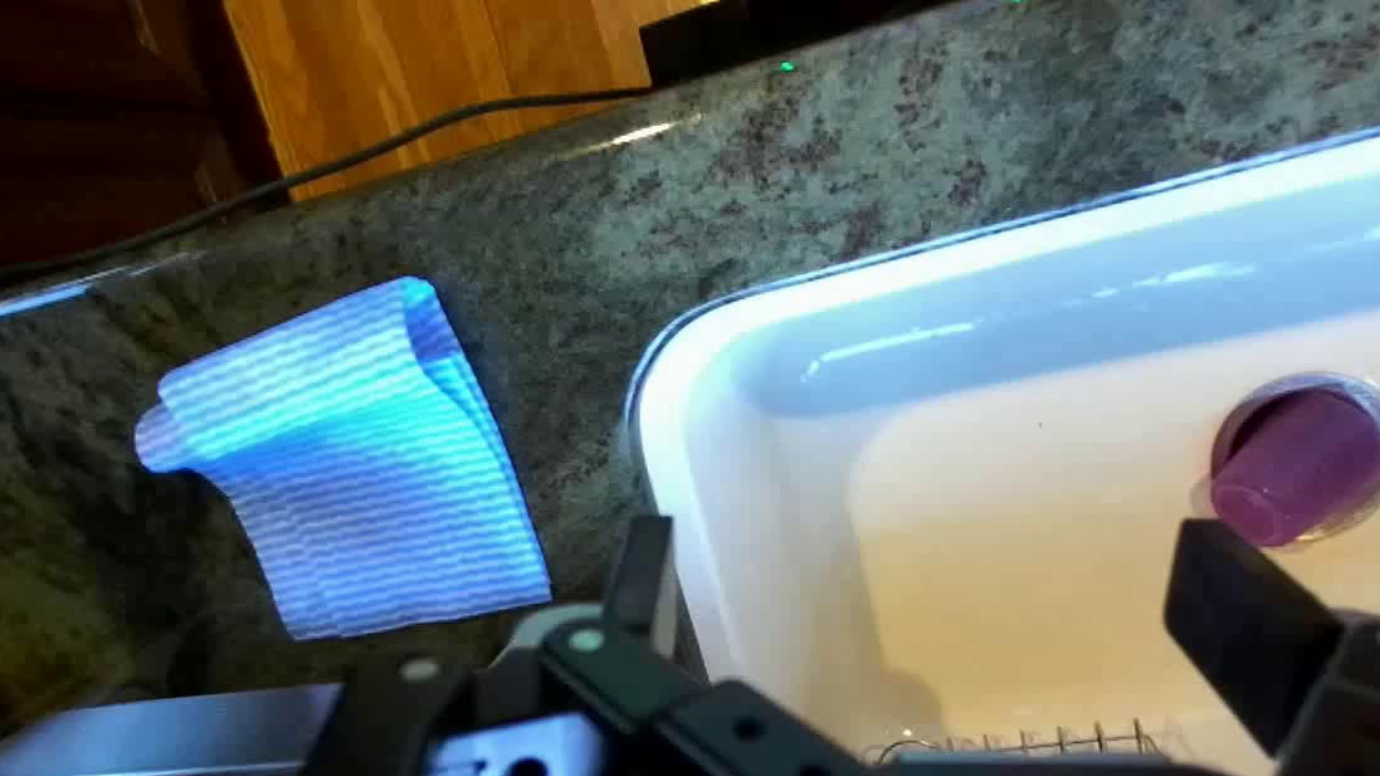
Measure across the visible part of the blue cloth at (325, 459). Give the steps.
Actual size ≈ 16.7 cm
Opposite edges: (270, 329), (398, 629)
Size in pixels = √((398 − 270)² + (629 − 329)²) = 326 px
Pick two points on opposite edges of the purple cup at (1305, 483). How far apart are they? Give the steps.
Actual size ≈ 7.8 cm
Opposite edges: (1268, 410), (1325, 523)
Size in pixels = √((1325 − 1268)² + (523 − 410)²) = 127 px
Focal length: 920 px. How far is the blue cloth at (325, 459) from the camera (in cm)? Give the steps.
Depth = focal length × actual size ÷ size in pixels = 920 × 16.7 ÷ 326 = 47.1 cm
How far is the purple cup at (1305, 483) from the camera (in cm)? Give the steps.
Depth = focal length × actual size ÷ size in pixels = 920 × 7.8 ÷ 127 = 56.5 cm
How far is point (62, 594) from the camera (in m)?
0.537
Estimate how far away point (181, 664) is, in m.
0.534
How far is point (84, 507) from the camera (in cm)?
51.6
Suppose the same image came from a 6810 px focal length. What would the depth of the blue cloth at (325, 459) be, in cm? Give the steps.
Depth = focal length × actual size ÷ size in pixels = 6810 × 16.7 ÷ 326 = 348.9 cm
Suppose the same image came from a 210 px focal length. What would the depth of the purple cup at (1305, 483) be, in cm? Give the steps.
Depth = focal length × actual size ÷ size in pixels = 210 × 7.8 ÷ 127 = 12.9 cm
